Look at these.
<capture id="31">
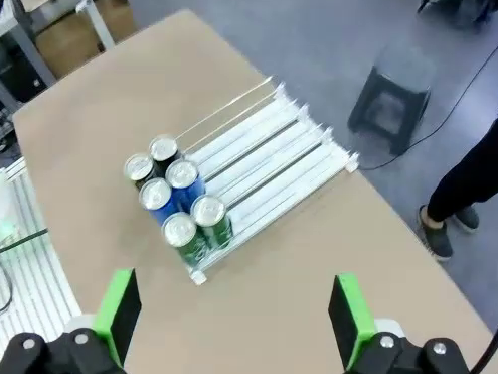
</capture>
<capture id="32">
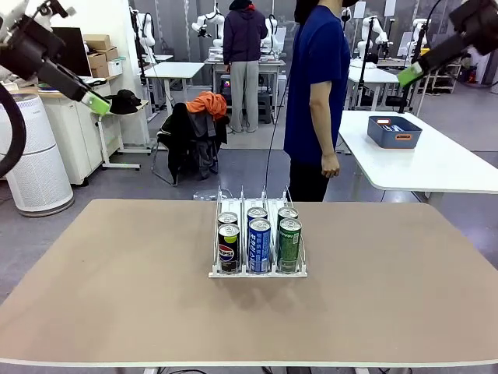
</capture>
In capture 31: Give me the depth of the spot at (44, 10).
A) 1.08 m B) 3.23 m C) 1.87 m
C
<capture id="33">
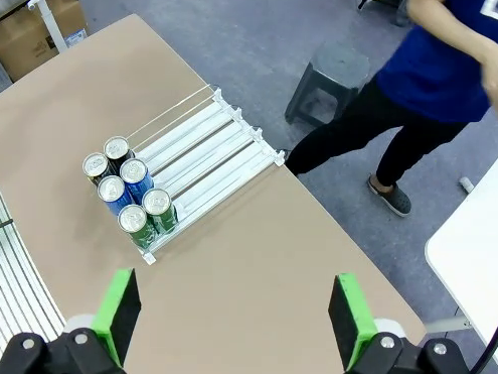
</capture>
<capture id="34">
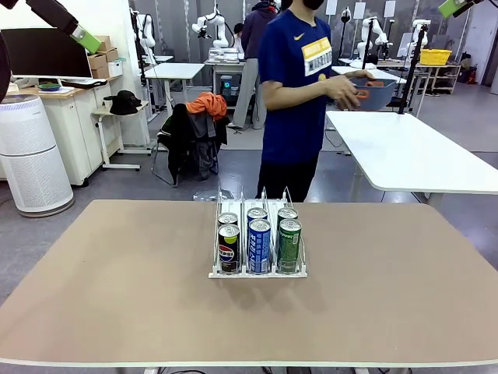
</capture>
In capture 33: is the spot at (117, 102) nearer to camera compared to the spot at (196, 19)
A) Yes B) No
A
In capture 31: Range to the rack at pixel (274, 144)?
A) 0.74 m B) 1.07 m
A
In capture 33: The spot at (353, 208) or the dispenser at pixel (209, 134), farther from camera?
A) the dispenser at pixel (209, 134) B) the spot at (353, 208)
B
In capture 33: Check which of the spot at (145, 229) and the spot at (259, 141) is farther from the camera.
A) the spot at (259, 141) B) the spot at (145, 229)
A
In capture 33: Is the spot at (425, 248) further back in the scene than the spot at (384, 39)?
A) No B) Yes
A
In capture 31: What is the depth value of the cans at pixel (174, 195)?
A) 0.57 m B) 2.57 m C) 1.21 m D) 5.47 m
A
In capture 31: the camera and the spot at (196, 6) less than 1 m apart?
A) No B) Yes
A
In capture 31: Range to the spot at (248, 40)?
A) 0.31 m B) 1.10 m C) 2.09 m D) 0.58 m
C
